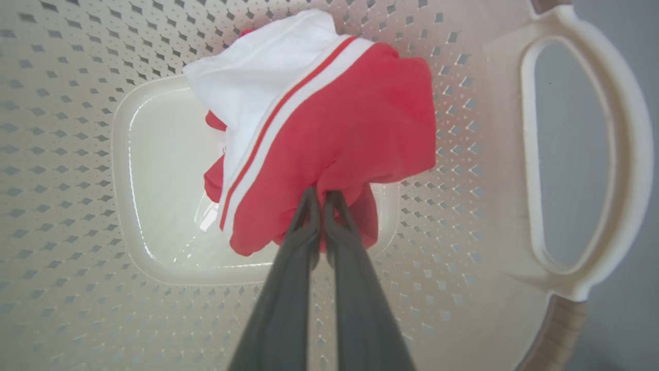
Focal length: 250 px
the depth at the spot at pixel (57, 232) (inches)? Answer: 6.6 inches
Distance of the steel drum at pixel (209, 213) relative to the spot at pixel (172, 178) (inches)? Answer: I don't see any steel drum in this image.
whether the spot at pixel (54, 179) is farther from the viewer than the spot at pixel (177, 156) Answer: Nope
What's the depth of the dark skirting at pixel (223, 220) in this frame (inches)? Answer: I can't tell, because I don't see any dark skirting.
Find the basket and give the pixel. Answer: (62, 206)
